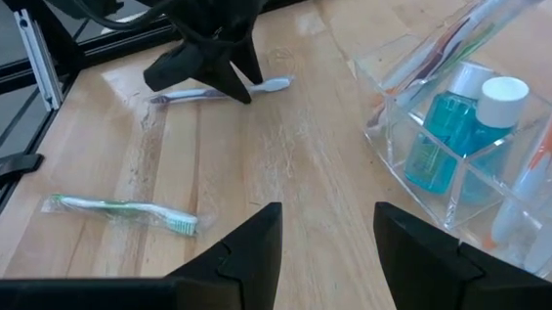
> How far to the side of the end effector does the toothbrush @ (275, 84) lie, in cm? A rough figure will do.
4 centimeters left.
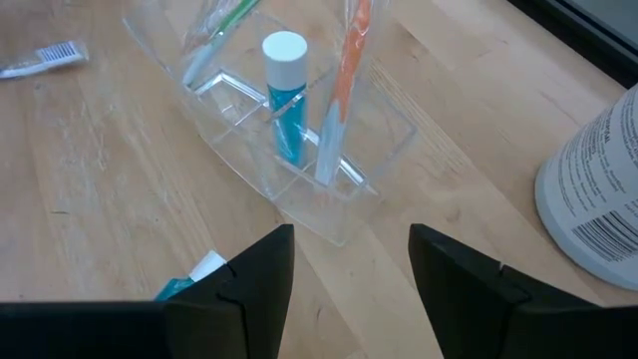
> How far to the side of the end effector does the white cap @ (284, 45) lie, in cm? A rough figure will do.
3 centimeters left.
